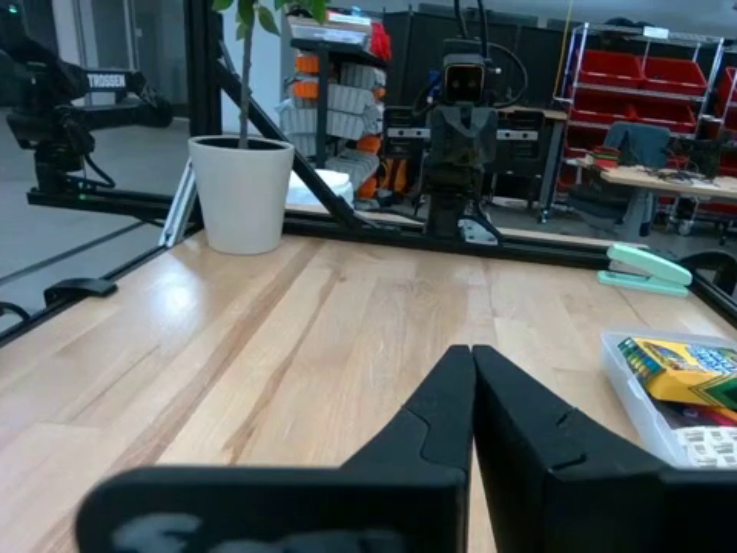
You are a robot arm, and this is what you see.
Is the plant pot at (241, 175) wider than 3 in in width?
Answer:
yes
Does the plant pot at (241, 175) need moving right or left to be centred horizontally in the frame?
Answer:
right
